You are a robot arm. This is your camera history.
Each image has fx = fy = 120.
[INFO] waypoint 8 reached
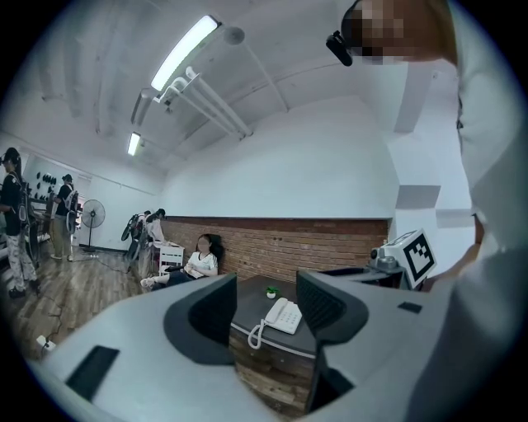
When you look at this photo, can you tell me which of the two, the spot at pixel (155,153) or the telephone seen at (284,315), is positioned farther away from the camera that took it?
Farther: the spot at pixel (155,153)
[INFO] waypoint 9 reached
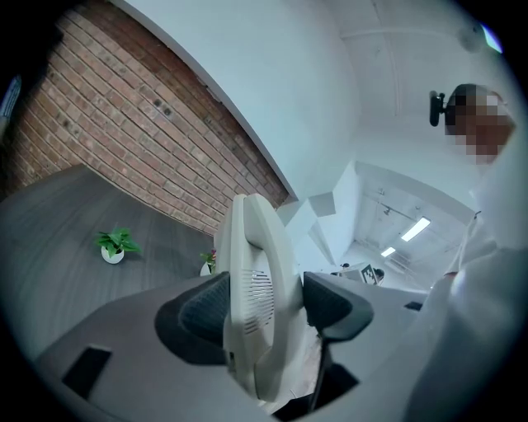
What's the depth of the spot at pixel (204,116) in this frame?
About 0.52 m.
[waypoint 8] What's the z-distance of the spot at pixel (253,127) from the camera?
1.83 m from the camera.
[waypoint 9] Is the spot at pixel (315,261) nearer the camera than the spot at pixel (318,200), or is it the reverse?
The spot at pixel (318,200), it seems.
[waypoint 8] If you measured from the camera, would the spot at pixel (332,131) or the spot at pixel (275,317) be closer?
The spot at pixel (275,317), I think.
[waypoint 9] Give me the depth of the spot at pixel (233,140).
Looks like 0.67 m.
